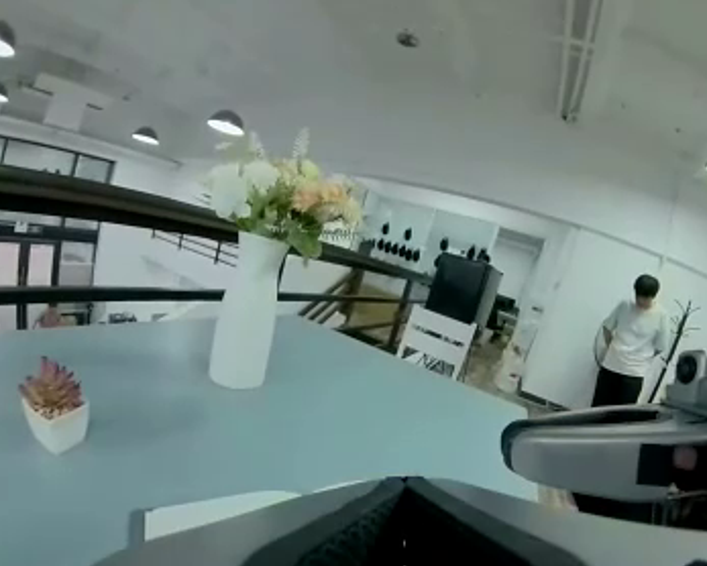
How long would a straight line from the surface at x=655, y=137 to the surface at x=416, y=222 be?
12.6 feet
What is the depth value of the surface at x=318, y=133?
14.8 feet
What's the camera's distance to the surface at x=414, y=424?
1.6 feet
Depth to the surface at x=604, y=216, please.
9.1 feet
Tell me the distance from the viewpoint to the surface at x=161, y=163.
18.0 feet
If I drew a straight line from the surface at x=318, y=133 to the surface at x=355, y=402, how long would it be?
15.5 feet
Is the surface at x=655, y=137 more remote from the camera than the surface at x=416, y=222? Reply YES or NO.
NO
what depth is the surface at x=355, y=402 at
1.7 feet
